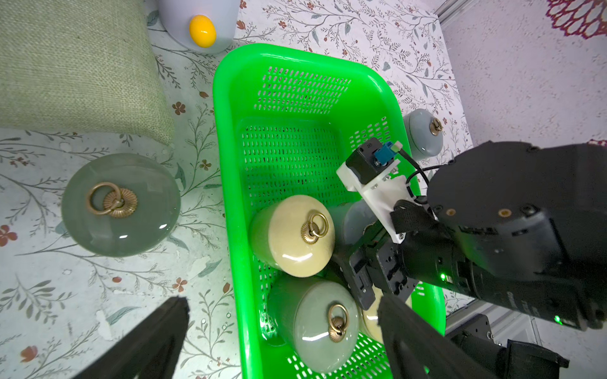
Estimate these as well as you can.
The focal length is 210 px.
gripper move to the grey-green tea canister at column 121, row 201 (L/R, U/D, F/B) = left by 126 mm, up by 8 mm, forward by 75 mm
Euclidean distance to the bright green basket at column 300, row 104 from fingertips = 281 mm
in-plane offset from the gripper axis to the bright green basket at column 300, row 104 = right by 15 mm, up by 48 mm
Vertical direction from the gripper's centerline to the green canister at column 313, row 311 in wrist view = down
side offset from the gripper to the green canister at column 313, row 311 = right by 22 mm
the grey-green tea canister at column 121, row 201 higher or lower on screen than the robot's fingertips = higher
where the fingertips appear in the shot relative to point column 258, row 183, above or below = below
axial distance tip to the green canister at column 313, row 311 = 71 mm
